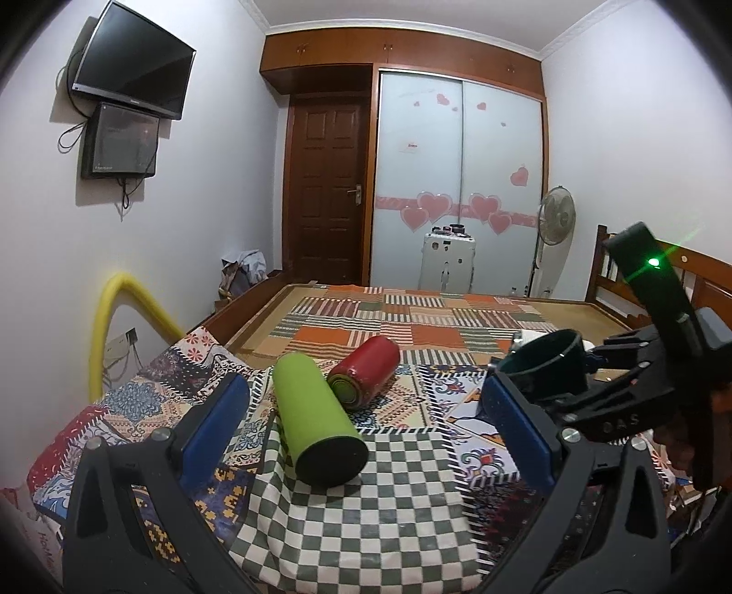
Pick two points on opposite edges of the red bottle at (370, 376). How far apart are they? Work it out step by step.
True size ≈ 6.1 cm
Opposite edges: (350, 352), (382, 390)
Apparent size = sqrt((382 - 350)^2 + (390 - 352)^2) = 50 px
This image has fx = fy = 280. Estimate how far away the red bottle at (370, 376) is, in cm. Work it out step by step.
Distance from the camera = focal length * true size / apparent size = 280 * 6.1 / 50 = 34.2 cm
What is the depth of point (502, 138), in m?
1.906
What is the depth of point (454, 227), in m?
1.959
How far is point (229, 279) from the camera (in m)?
1.804
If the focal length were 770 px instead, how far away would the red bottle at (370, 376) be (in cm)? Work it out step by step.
Distance from the camera = focal length * true size / apparent size = 770 * 6.1 / 50 = 93.9 cm
